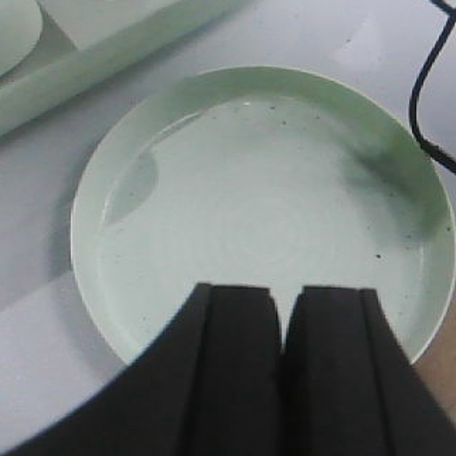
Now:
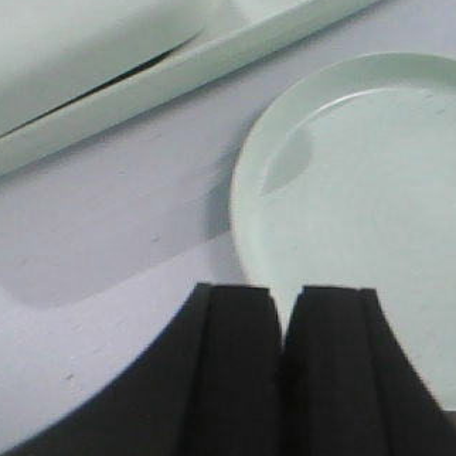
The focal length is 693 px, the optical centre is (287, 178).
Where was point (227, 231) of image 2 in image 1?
[69, 269]
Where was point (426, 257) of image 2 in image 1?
[279, 268]
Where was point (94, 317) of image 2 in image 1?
out of view
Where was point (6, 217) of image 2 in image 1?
out of view
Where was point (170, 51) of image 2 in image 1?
out of view
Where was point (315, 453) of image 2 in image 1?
on the gripper
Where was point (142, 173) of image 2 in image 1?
out of view
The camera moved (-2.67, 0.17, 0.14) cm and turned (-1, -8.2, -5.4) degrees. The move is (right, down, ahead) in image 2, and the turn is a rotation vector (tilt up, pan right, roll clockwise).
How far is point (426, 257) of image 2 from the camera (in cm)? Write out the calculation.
Match in image 1: (279, 268)
Lens distortion: small
With the camera's turn undone = (279, 268) rotated by (1, 8.2, 5.4) degrees = (371, 260)
Shift in x = 371 − 426 = -55 px
Pixels from centre = 371 − 287 = 84 px
Depth = (focal length × move right − pixels from centre × move ahead) / shift = (693 × (-2.67) − 84 × 0.14) / (-55) = (-1850.31 − 11.76) / (-55) = -1862.07 / (-55) = 33.9 cm
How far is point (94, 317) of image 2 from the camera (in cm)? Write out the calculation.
Match in image 1: out of view, so can't triangulate
Depth ≈ 32.1 cm
